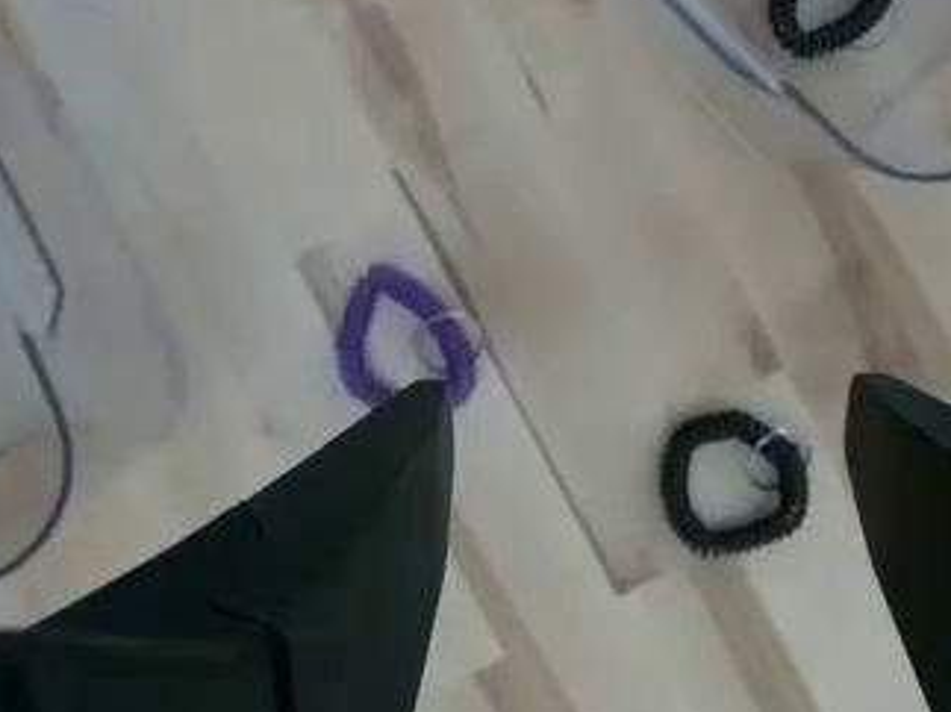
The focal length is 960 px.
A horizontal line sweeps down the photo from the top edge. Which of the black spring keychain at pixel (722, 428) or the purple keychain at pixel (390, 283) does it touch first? The purple keychain
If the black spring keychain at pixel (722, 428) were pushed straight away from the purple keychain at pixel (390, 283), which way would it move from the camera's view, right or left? Right
